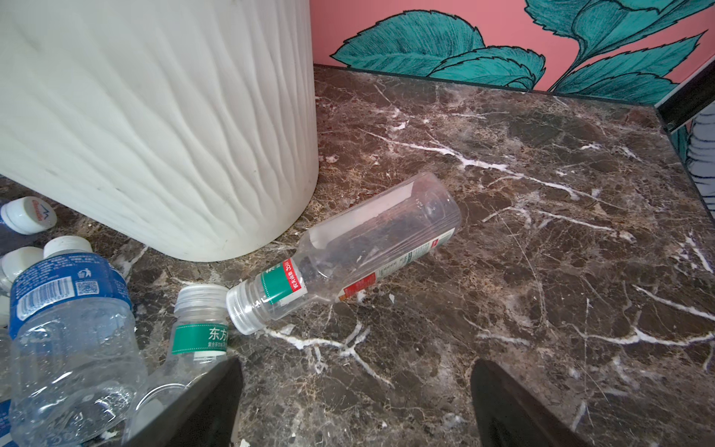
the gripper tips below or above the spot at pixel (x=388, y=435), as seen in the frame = above
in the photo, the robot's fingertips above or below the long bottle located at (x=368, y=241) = below
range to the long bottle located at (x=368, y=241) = 21.0 centimetres
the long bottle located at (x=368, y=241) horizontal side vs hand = right
